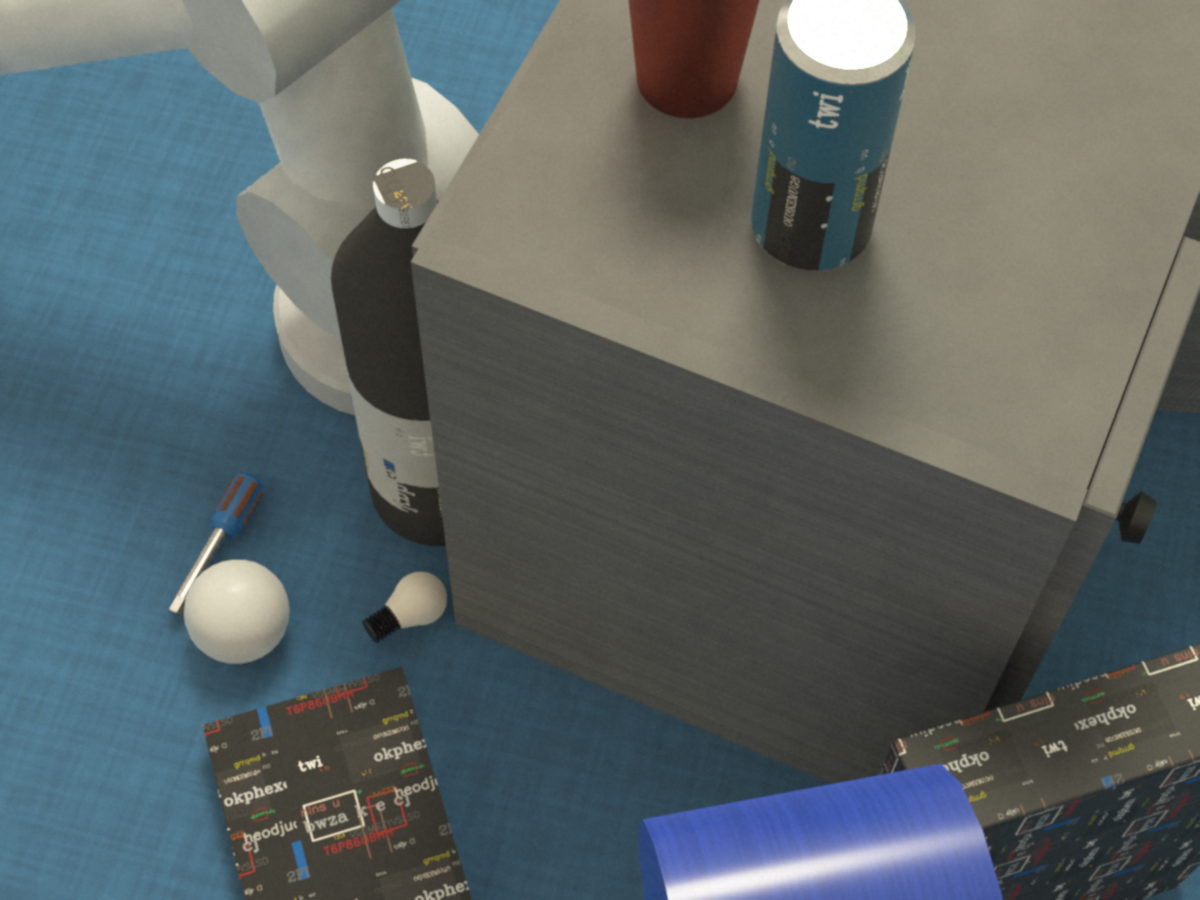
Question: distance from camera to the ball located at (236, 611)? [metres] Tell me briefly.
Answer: Around 1.147 m.

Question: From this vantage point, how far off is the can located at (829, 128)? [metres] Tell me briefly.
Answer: The depth is 0.780 m.

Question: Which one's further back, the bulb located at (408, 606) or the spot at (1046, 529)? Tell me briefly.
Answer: The bulb located at (408, 606) is the more distant one.

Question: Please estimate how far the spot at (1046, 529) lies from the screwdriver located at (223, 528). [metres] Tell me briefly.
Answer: Roughly 0.567 m in a straight line.

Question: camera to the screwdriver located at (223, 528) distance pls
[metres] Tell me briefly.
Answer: 1.218 m or so.

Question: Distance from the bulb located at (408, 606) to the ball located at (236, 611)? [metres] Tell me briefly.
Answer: It comes to 0.101 m.

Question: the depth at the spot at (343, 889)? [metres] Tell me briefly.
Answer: 1.098 m or so.

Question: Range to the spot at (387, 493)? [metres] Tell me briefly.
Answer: Looks like 1.191 m.

